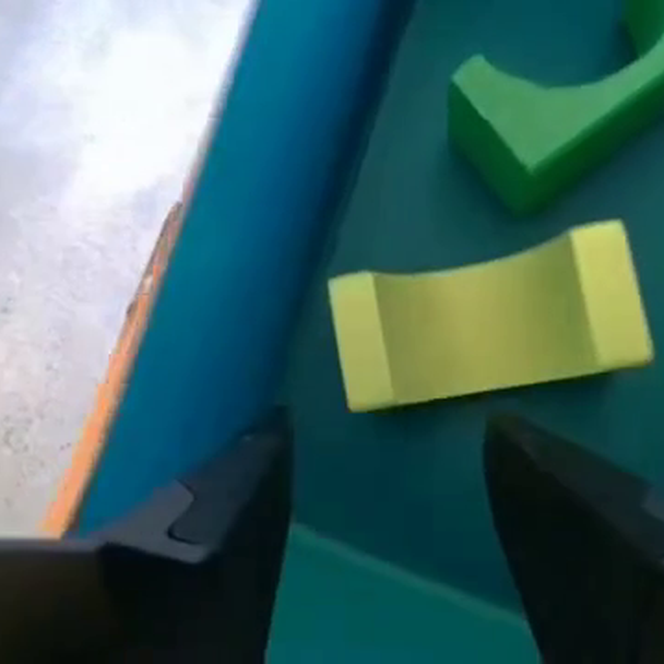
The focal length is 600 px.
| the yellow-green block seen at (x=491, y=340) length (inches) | 2.3 |
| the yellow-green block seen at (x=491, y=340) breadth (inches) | 1.1 |
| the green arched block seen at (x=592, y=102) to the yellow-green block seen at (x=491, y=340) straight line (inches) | 2.0 |
